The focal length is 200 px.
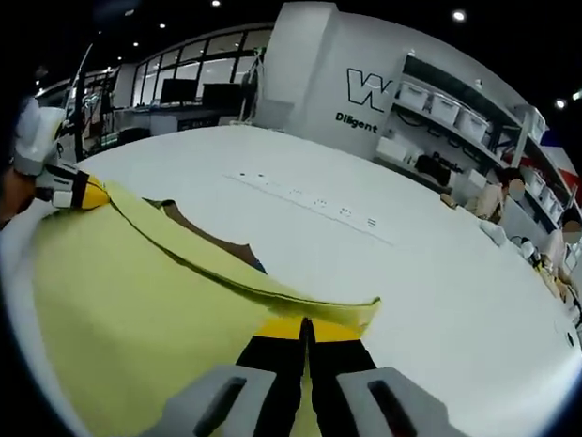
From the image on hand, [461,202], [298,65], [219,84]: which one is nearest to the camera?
[461,202]

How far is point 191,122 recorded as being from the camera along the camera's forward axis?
173.3 centimetres

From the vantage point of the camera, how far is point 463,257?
0.844ft

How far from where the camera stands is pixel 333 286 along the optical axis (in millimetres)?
163

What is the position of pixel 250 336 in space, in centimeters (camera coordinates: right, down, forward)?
(-2.6, 7.2, 10.4)

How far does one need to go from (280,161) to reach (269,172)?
0.099m

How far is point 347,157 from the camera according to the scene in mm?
711

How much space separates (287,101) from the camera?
188.3 cm

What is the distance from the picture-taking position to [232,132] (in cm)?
69.1

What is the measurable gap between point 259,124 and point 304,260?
2.260 m

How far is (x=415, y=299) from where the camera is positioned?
160 millimetres

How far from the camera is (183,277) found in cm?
13.0

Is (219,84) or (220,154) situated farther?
(219,84)

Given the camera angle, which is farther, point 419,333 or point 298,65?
point 298,65

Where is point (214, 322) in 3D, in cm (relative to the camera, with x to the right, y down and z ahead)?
(-4.9, 6.5, 10.6)

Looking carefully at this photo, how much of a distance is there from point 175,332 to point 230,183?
23.9 cm

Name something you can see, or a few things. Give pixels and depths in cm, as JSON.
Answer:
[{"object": "brown strip", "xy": [210, 239], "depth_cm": 17.5}]

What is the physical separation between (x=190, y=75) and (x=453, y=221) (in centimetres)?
488.5
